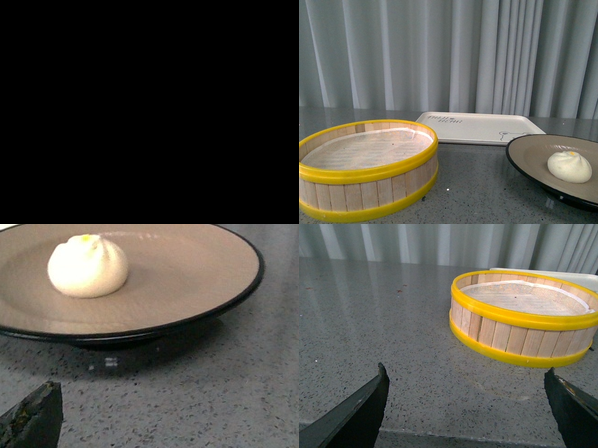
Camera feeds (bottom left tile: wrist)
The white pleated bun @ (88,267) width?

5.8 centimetres.

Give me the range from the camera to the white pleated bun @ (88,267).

24.4 centimetres.

